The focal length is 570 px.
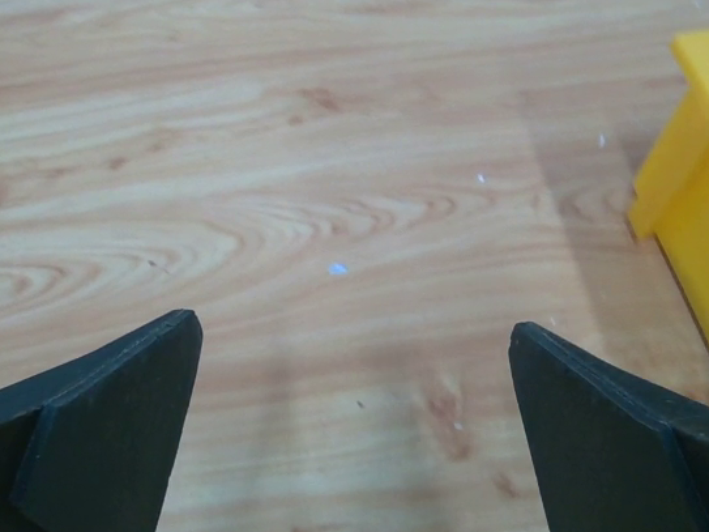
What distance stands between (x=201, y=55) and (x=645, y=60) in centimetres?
24.9

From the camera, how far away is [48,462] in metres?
0.08

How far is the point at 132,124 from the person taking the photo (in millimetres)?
305

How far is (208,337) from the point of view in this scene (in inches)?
9.36

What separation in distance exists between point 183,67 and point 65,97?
0.07 meters

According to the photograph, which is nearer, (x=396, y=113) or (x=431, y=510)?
(x=431, y=510)

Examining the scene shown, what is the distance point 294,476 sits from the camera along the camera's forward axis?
20.7 cm

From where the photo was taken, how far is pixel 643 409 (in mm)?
87

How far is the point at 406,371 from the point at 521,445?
0.05m

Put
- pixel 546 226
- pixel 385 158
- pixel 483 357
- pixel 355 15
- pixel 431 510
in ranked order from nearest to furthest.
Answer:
pixel 431 510 → pixel 483 357 → pixel 546 226 → pixel 385 158 → pixel 355 15

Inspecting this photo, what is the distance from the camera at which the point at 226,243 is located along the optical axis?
0.26 m

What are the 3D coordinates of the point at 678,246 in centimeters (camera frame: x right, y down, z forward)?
(13.1, -0.8, 22.8)

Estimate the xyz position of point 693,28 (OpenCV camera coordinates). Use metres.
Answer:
(0.189, -0.132, 0.311)

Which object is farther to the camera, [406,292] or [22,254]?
[22,254]

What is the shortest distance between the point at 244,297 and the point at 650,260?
6.91 inches

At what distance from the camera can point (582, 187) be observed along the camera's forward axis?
0.26m

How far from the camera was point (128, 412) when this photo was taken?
0.359ft

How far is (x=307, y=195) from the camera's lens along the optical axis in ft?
0.89

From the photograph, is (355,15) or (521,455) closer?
(521,455)

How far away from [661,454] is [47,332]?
0.24 metres

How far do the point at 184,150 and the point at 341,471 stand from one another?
181 mm

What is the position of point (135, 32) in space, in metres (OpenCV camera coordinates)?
(-0.137, -0.146, 0.346)

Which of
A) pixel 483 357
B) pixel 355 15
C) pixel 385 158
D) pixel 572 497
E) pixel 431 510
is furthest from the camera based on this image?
pixel 355 15
